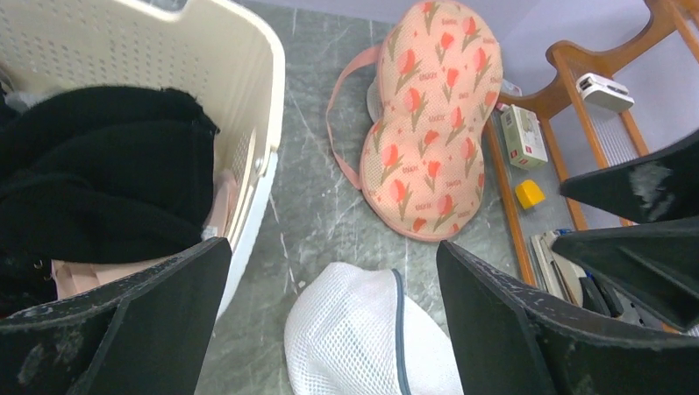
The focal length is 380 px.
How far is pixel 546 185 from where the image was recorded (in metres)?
0.701

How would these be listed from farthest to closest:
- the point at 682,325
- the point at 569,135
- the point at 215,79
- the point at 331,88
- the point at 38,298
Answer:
the point at 569,135 > the point at 331,88 > the point at 215,79 > the point at 38,298 > the point at 682,325

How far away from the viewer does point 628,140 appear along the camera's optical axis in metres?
0.596

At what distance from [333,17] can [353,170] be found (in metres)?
0.314

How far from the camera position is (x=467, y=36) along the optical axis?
489mm

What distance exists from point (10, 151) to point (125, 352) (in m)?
0.230

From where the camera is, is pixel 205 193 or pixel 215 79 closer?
pixel 205 193

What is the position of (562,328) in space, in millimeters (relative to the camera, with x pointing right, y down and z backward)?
(37, 23, -65)

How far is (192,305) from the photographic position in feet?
0.372

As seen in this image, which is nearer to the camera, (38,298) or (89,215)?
(89,215)

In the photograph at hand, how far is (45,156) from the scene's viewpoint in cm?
23.2

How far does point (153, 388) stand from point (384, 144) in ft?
1.412

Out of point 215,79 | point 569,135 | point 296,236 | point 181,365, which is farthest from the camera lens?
point 569,135

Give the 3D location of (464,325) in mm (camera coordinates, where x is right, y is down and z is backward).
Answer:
(35, 39, -113)

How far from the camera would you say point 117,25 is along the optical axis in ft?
1.037

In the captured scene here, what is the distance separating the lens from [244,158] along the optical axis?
33.1 centimetres

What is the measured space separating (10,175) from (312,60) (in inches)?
17.37

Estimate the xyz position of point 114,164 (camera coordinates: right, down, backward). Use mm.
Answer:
(-162, -23, -259)

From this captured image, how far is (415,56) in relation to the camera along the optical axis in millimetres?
470

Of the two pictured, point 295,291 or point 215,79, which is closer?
point 215,79

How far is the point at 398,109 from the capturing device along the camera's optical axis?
487 millimetres

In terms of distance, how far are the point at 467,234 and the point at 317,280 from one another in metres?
0.288
